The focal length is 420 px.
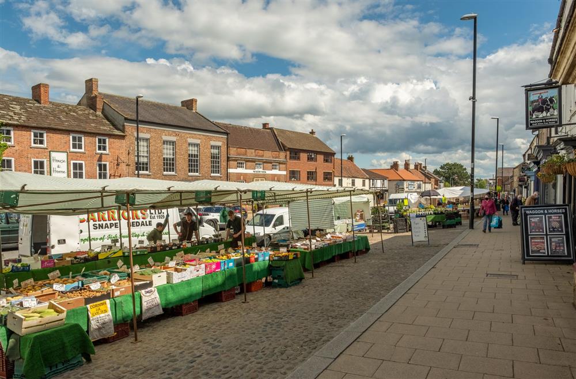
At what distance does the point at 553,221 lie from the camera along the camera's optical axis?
11.7 metres

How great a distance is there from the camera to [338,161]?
70562 millimetres

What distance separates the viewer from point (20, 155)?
2972 centimetres

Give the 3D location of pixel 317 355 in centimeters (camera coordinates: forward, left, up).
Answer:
(555, -38, -219)

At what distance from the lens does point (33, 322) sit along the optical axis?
531 cm

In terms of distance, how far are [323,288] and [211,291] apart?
111 inches

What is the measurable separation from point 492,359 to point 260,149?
4727cm

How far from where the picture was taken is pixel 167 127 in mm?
38938

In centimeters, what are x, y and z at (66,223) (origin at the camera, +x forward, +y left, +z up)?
(1415, 743, -114)

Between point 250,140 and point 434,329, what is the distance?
46.9m

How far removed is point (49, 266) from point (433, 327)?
7809 mm

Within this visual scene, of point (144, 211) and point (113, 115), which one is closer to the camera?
point (144, 211)

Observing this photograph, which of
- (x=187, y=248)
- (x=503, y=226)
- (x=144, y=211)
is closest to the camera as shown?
(x=187, y=248)

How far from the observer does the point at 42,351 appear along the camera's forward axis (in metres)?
5.23

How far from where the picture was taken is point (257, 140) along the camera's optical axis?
53.4m

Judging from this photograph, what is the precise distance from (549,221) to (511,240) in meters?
6.71

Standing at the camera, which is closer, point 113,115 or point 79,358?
point 79,358

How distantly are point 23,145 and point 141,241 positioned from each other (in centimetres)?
2275

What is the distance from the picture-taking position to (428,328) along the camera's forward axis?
6410 millimetres

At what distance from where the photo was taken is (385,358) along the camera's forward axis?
5324 millimetres

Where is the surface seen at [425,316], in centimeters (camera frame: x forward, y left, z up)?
(705, -230, -212)

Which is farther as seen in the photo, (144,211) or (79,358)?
(144,211)

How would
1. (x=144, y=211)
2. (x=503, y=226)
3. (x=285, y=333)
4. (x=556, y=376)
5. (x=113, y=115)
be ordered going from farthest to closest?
(x=113, y=115)
(x=503, y=226)
(x=144, y=211)
(x=285, y=333)
(x=556, y=376)
